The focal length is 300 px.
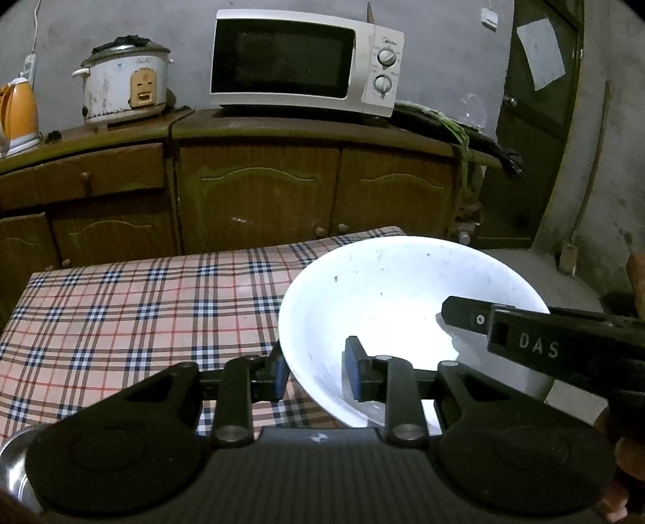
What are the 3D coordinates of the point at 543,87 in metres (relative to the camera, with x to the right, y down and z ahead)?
(1.323, -1.123, 1.167)

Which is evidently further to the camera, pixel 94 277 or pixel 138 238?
pixel 138 238

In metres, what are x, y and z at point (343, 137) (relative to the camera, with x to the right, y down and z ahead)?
(0.047, -0.309, 0.627)

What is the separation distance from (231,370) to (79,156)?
0.698m

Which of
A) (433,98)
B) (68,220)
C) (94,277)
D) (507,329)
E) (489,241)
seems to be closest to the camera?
(507,329)

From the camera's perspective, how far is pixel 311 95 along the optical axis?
623 millimetres

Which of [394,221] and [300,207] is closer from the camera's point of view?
[300,207]

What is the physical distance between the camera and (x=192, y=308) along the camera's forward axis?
455 mm

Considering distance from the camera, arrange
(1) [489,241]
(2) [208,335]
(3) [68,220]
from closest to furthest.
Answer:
(2) [208,335] < (3) [68,220] < (1) [489,241]

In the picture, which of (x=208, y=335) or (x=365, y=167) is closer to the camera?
(x=208, y=335)

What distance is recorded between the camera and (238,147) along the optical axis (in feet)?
1.943

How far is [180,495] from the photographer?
1.52 inches

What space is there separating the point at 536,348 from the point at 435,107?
130.2 cm

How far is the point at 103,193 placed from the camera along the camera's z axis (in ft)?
1.752

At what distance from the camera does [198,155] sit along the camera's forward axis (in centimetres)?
57.9

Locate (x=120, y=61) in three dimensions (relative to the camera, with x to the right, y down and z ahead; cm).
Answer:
(-51.3, -54.3, 48.6)

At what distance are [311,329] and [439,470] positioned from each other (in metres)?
0.114

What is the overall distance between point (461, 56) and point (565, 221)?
1.536 meters

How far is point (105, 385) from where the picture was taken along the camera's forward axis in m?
0.308

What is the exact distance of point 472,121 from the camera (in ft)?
3.031

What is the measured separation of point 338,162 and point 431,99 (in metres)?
0.753

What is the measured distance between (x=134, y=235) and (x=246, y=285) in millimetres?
373

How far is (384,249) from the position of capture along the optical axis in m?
0.202
